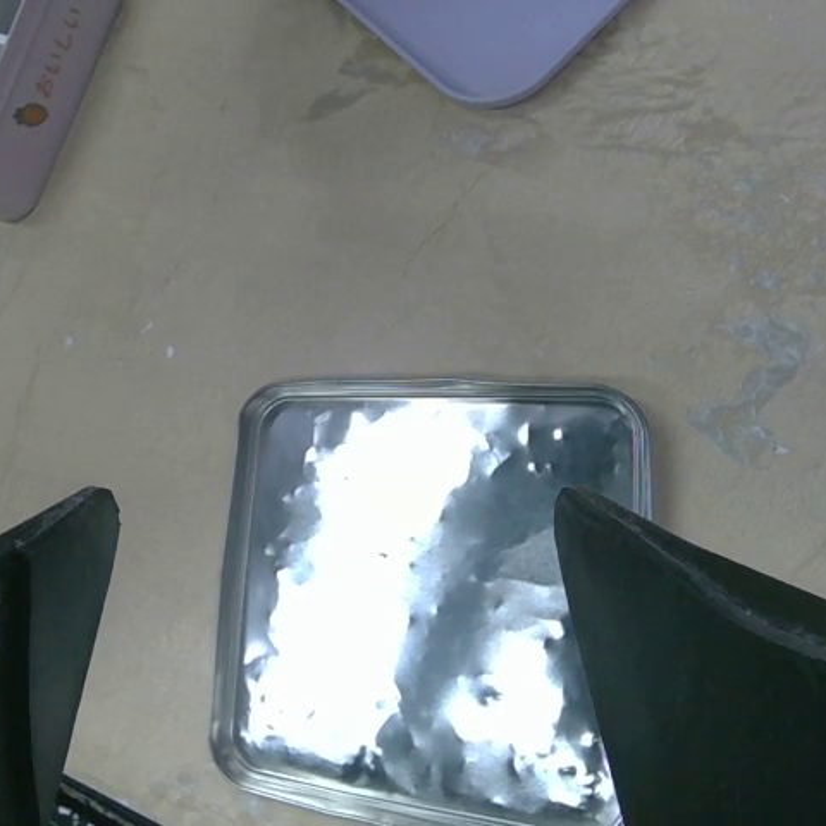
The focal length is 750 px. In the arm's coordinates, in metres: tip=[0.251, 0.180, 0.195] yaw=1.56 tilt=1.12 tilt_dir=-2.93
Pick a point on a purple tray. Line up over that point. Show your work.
Purple tray: at (487, 47)
Spot straight below the gripper: (517, 529)
Gap right in the image ≈ -0.002 m
Gap up in the image ≈ 0.222 m
Image right, in the arm's axes = (cos(yaw), sin(yaw)) = (cos(1.56), sin(1.56)) = (0.011, 1.000)
Image up, in the arm's axes = (-sin(yaw), cos(yaw)) = (-1.000, 0.011)
Move = gap right × image right + gap up × image up = -0.002 × (0.011, 1.000) + 0.222 × (-1.000, 0.011) = (-0.222, 0.000) m
Target = tip + move = (0.251, 0.180) + (-0.222, 0.000) = (0.029, 0.180) m
Distance to move = √((-0.222)² + 0.000²) = 0.222 m
Lined up before moving (within 0.02 m)? 0.222 ≥ 0.02, so no
